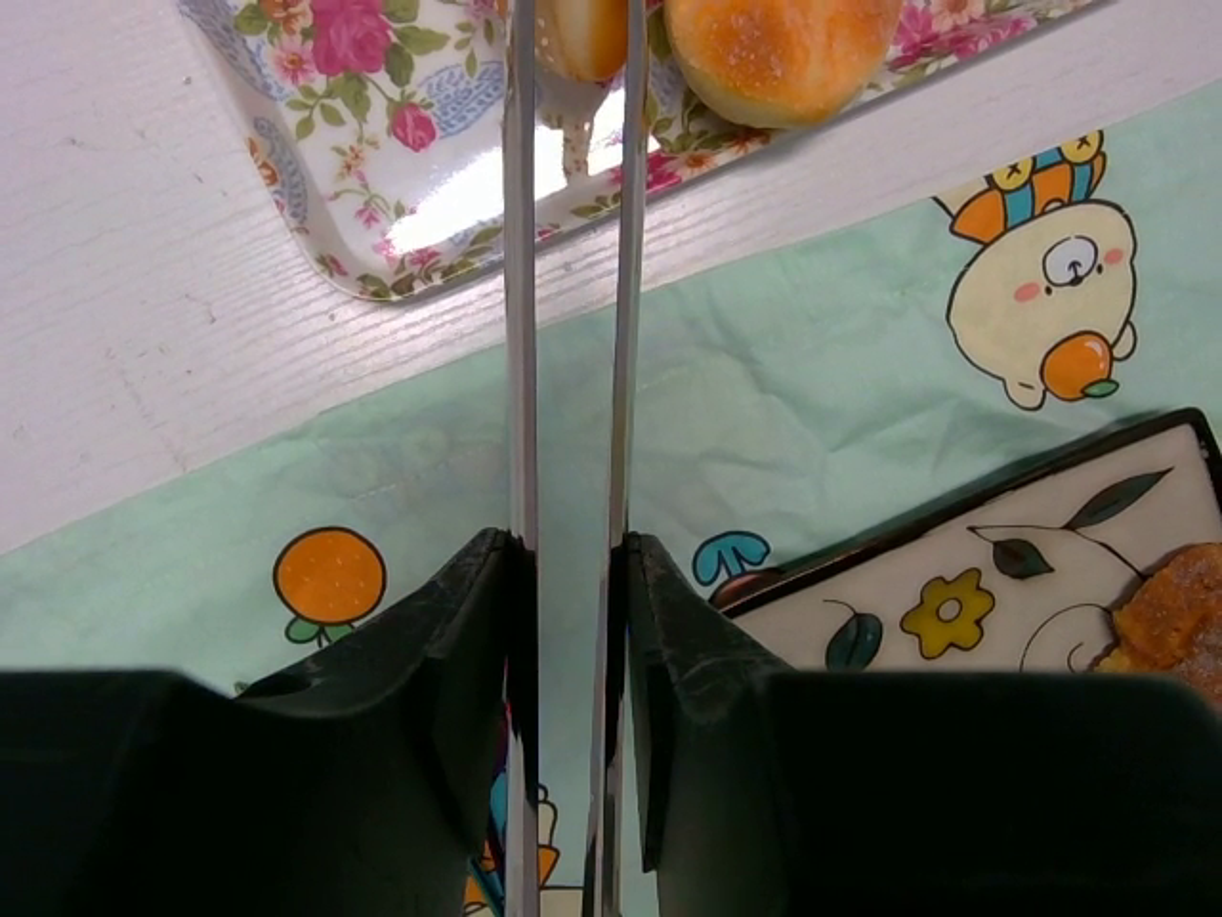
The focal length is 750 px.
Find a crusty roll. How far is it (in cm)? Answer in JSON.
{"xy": [766, 62], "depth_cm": 18.9}
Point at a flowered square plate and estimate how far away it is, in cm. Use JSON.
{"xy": [1012, 577], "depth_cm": 25.7}
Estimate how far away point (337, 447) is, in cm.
23.4
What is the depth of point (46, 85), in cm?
20.9
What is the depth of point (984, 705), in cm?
3.4
